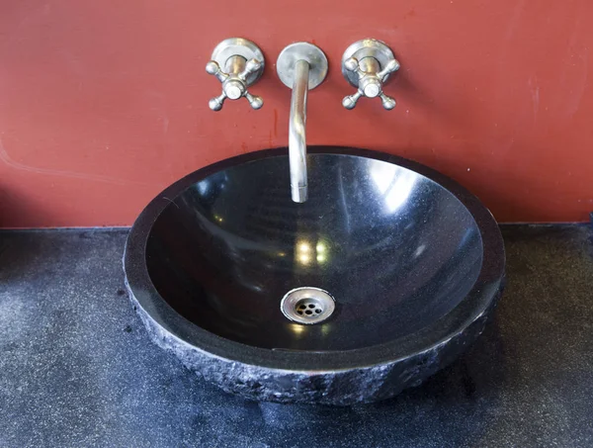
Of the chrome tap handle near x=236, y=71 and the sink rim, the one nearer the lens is the sink rim.
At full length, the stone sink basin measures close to 44 cm.
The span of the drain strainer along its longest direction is 7 cm.
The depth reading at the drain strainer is 96 cm.
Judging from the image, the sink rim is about 38 cm long.
